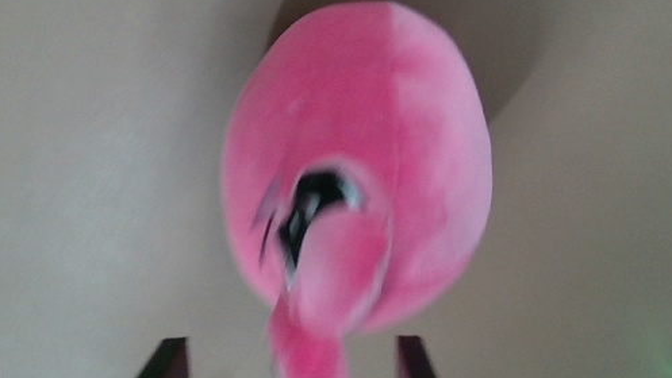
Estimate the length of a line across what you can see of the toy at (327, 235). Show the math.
Actual size ≈ 13.2 cm
Edge pixels: (238, 263), (489, 186)
Size in pixels = √((489 − 238)² + (263 − 186)²) = 263 px
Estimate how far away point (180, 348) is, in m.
0.157
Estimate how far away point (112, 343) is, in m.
0.498
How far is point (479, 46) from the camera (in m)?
0.328
